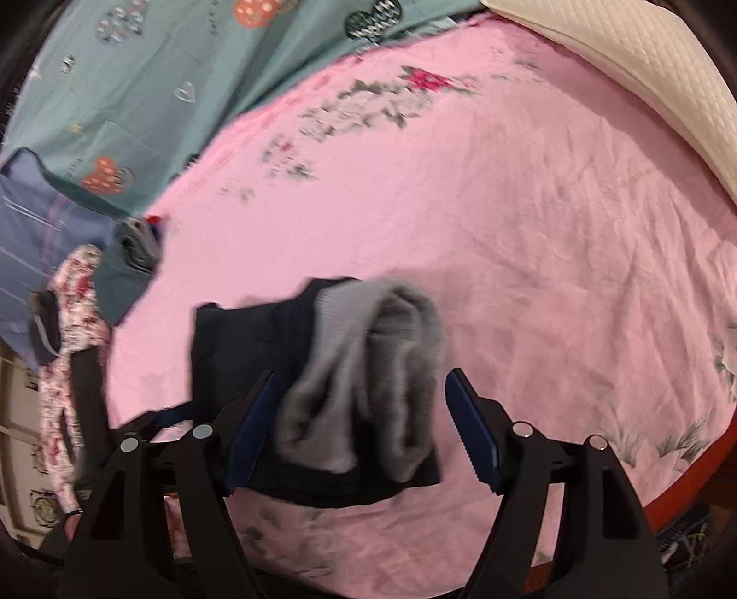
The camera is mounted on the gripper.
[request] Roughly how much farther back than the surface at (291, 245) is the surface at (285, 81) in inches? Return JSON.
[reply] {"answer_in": 5.7}
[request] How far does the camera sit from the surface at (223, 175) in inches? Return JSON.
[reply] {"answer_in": 18.6}
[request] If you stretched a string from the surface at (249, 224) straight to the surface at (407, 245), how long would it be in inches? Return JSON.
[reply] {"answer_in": 9.6}
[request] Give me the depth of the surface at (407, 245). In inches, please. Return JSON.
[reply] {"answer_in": 9.7}
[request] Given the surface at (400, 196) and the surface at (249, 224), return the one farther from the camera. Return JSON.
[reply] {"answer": "surface at (249, 224)"}
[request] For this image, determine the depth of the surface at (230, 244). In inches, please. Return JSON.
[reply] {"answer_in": 14.8}
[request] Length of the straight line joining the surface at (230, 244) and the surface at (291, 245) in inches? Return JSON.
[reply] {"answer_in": 5.1}
